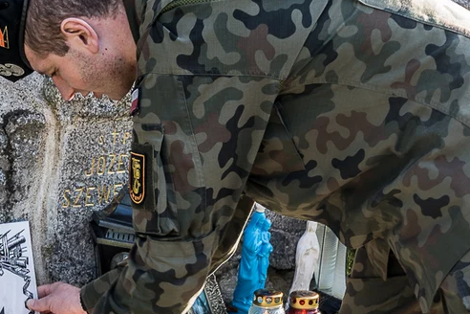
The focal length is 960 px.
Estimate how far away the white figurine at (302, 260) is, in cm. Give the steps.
Edge pixels: (312, 221), (302, 290)
Physical size ≈ 22.4 cm
Size in pixels = √((312 − 302)² + (290 − 221)²) = 70 px
Distance from the camera = focal length × physical size ÷ size in pixels = 960 × 22.4 ÷ 70 = 307.2 cm
